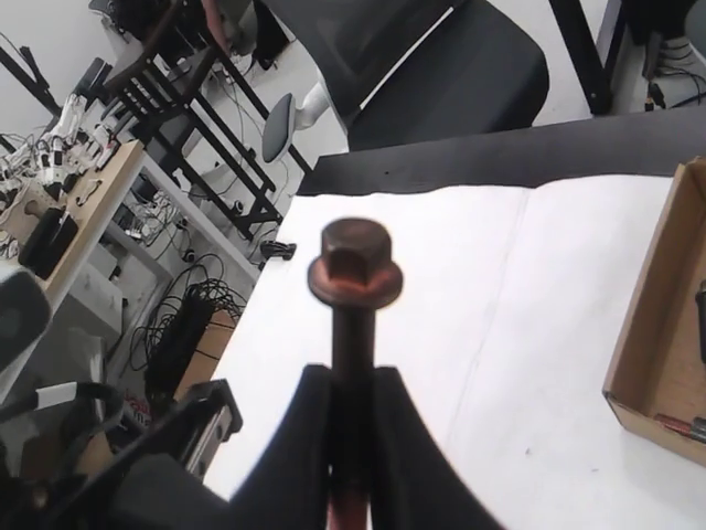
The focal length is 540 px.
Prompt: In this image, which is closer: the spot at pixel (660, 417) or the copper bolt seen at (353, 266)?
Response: the copper bolt seen at (353, 266)

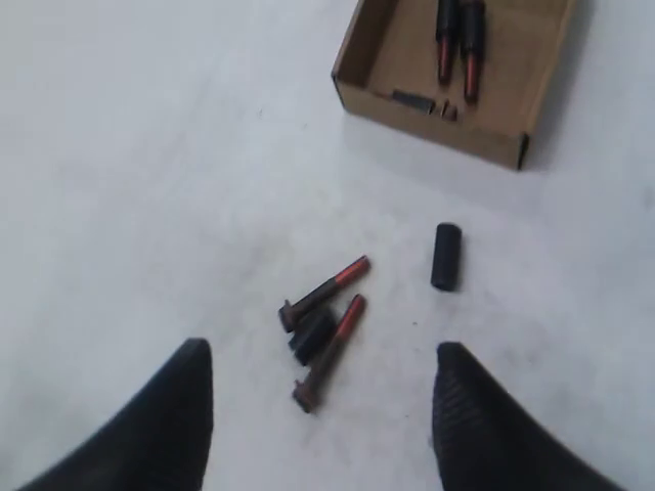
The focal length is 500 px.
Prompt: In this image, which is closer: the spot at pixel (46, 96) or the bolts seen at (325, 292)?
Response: the bolts seen at (325, 292)

